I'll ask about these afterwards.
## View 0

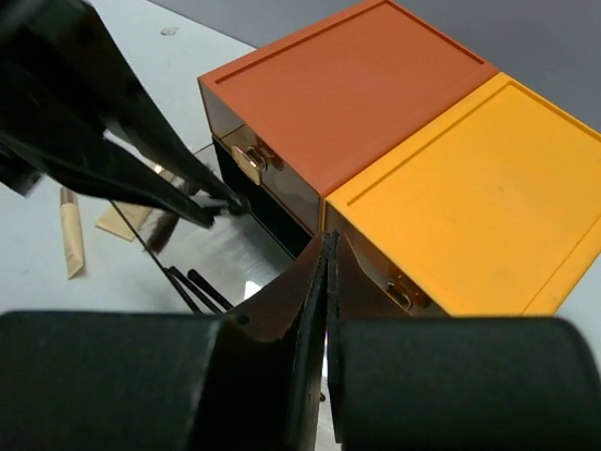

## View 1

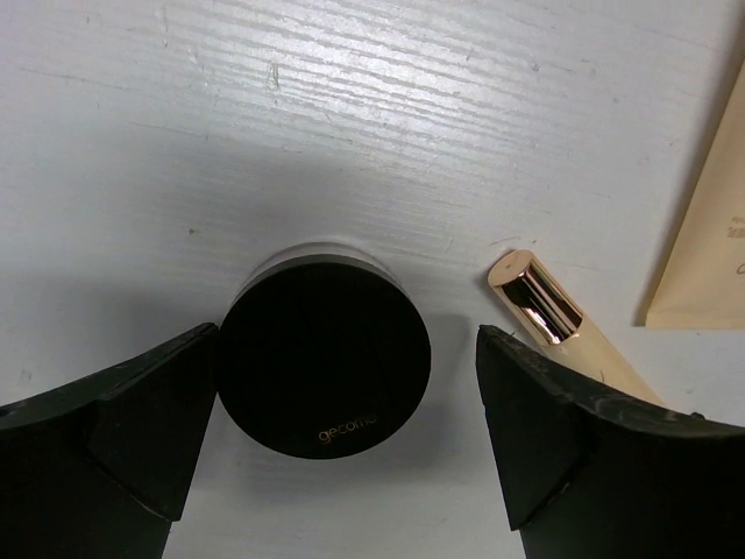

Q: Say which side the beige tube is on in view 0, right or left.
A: Left.
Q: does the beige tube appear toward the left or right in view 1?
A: Right.
